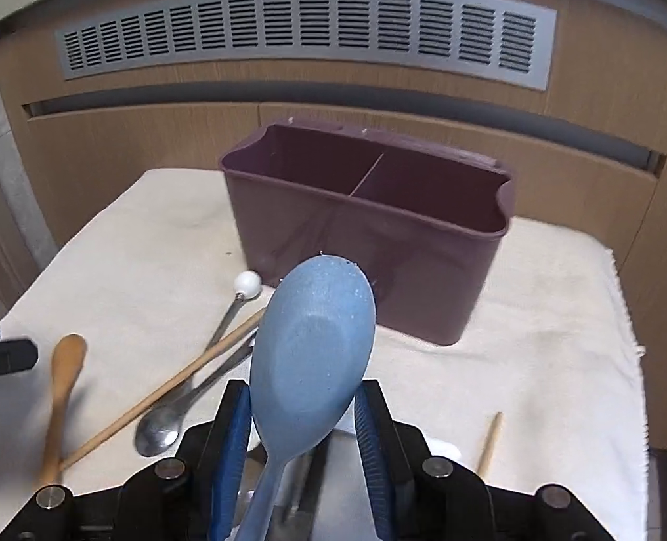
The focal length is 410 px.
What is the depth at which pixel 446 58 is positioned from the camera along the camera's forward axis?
12.67 inches

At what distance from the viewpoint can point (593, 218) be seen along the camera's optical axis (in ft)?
1.209

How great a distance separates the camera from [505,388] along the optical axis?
0.244 metres

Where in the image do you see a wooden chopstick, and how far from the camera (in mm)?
(159,392), 238 mm

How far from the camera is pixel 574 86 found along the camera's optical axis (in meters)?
0.297

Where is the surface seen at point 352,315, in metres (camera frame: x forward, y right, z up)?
(0.113, 0.005, -0.013)

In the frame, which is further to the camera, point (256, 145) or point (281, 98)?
point (281, 98)

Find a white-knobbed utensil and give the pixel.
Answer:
(248, 284)

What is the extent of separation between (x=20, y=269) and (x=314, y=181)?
0.639 metres

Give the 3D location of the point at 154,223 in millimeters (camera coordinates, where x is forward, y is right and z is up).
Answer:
(387, -184, 50)

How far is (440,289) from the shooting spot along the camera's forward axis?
24.2 cm

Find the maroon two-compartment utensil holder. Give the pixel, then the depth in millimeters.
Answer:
[371, 229], 232 millimeters

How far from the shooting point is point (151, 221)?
389mm

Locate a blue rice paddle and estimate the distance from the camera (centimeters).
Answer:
(306, 366), 10.7 centimeters

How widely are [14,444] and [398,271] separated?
0.951ft

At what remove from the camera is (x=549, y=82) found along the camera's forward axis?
304 millimetres

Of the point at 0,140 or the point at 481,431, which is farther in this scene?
the point at 0,140

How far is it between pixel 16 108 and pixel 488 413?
2.513ft

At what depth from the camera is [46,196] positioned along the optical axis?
60.0cm

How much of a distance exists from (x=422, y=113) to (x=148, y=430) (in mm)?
358

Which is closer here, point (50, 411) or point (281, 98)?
point (50, 411)
